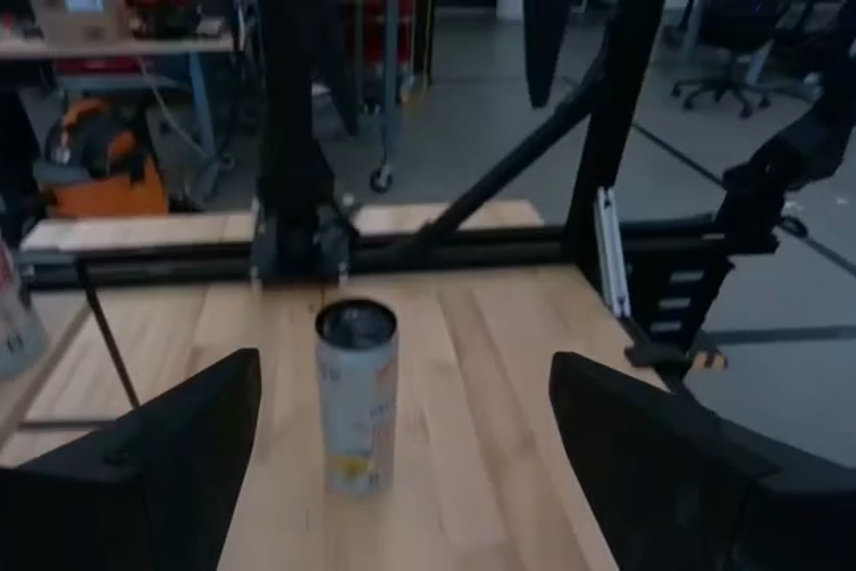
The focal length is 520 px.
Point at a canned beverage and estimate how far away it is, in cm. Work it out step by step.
Location: (357, 395)
Opposite edges: (319, 399), (395, 395)
Apparent size = sqrt((395 - 319)**2 + (399 - 395)**2) = 76 px
True size ~ 5.2 cm
Distance = focal length * true size / apparent size = 520 * 5.2 / 76 = 35.6 cm
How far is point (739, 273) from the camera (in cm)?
209.2
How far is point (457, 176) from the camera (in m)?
2.827
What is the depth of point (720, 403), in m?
1.532
